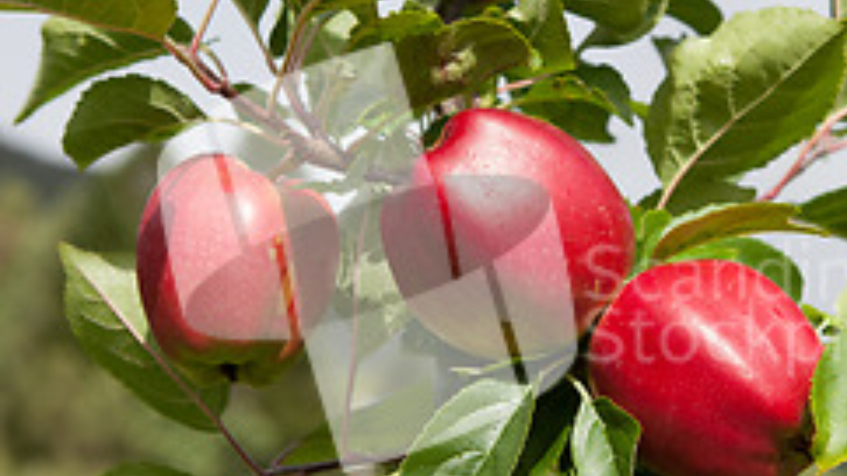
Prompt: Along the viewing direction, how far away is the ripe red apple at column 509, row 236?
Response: 0.634 m

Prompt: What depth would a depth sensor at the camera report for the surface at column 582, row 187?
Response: 0.649 m

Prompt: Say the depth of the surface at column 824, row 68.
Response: 0.693 m

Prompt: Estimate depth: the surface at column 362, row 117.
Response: 0.671 m

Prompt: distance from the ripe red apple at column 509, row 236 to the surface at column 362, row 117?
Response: 0.067 m

